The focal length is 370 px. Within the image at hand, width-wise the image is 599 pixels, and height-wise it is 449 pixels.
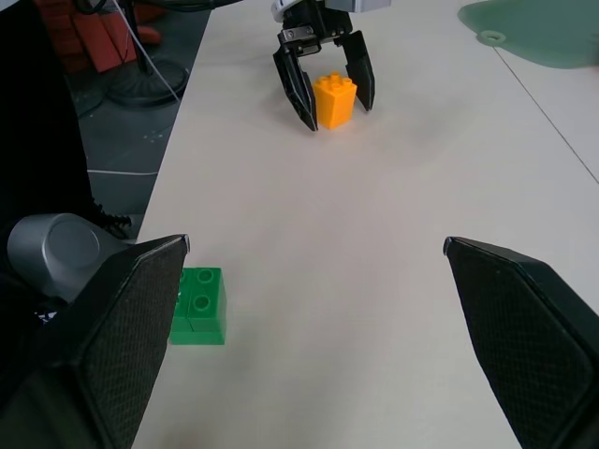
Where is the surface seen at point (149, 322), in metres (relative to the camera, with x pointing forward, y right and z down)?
(0.076, -0.030, 0.020)

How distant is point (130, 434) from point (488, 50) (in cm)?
59.7

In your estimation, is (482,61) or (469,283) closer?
(469,283)

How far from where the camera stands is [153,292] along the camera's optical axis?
79mm

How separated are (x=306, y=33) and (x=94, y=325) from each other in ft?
1.13

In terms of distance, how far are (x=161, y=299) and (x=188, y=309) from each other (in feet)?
0.41

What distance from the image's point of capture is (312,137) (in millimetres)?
375

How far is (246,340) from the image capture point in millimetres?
234

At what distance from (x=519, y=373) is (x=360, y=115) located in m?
0.36

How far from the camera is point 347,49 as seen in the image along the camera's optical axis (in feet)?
1.23

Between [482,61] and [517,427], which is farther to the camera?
[482,61]

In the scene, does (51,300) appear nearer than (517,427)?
No

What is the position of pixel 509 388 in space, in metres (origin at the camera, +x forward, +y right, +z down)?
(0.072, 0.043, 0.033)

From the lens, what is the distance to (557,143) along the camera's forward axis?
377 millimetres

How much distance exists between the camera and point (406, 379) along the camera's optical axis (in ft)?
0.72

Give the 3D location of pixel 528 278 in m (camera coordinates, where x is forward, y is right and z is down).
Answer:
(0.069, 0.044, 0.010)

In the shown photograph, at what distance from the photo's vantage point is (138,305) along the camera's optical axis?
0.236 feet

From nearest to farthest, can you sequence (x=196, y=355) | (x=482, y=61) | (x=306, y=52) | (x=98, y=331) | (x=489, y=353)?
(x=98, y=331) → (x=489, y=353) → (x=196, y=355) → (x=306, y=52) → (x=482, y=61)

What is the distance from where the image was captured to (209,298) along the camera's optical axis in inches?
8.04

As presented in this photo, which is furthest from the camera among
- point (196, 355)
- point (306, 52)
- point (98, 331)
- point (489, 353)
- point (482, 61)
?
point (482, 61)

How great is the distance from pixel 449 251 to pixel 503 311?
1.18 inches

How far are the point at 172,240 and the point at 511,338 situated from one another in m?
0.08

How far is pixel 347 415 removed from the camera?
0.674 ft
